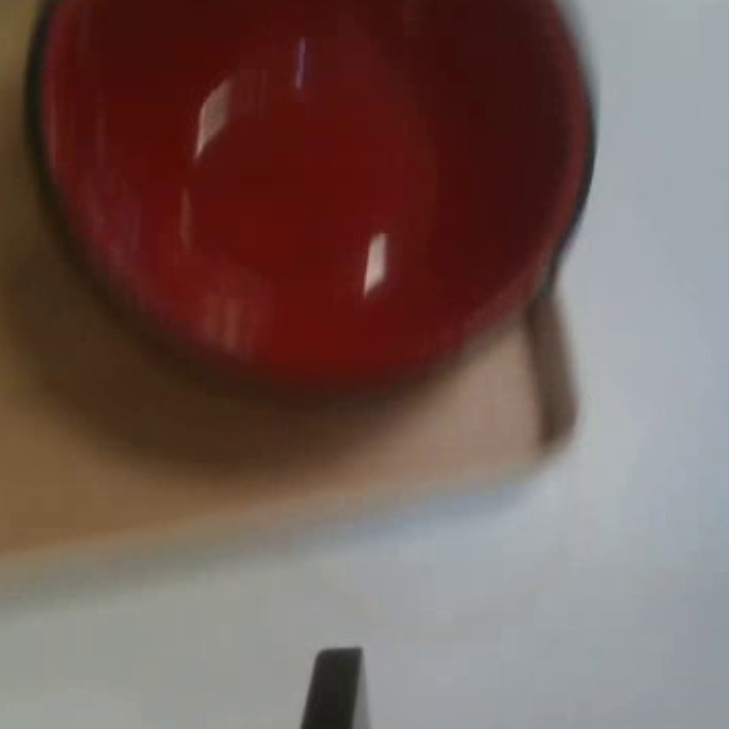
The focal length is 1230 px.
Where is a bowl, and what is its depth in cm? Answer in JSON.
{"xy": [318, 170], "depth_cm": 39.4}
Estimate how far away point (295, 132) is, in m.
0.394
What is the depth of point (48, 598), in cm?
37.4
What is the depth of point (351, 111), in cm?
39.6
